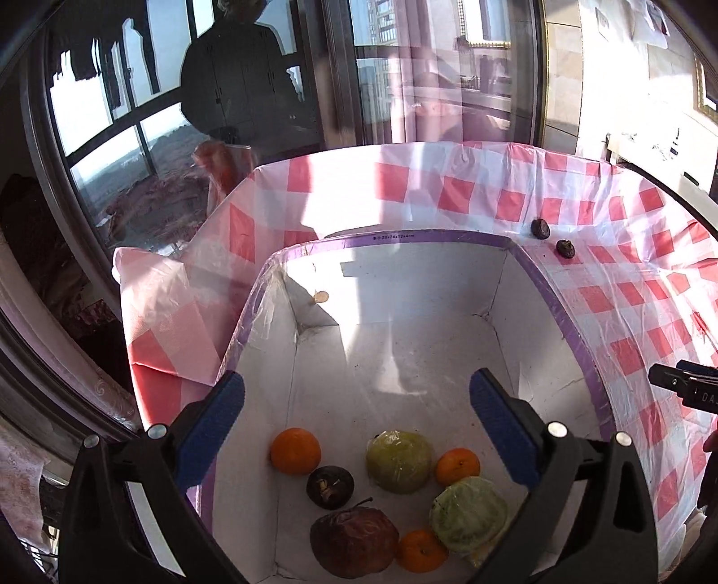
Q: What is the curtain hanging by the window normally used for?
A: Blocking light and providing privacy
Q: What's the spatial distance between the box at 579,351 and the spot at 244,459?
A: approx. 27 cm
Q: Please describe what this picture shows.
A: A two-fingered gripper is positioned over an open white box with purple edging that holds several fruits and vegetables, set on a red and white checkered covering beside windows.
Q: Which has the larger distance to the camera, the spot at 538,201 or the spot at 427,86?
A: the spot at 427,86
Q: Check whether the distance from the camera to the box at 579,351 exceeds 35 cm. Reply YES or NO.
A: NO
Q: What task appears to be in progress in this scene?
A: The gripper appears to be picking up or placing produce in a box.
